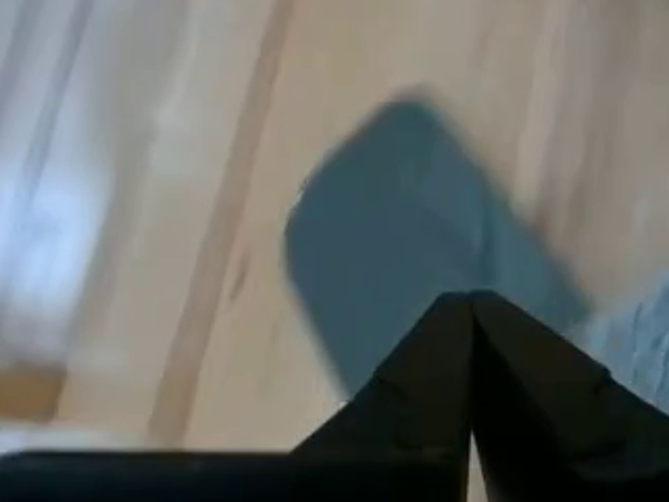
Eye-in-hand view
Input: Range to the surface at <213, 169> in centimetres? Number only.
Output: 23.5
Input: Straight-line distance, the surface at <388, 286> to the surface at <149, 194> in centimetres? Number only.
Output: 11.4
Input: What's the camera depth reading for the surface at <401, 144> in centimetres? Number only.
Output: 18.6
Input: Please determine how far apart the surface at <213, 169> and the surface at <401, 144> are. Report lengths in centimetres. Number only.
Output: 7.8
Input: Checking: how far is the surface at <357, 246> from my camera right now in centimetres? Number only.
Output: 18.6
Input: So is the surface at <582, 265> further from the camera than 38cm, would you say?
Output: no
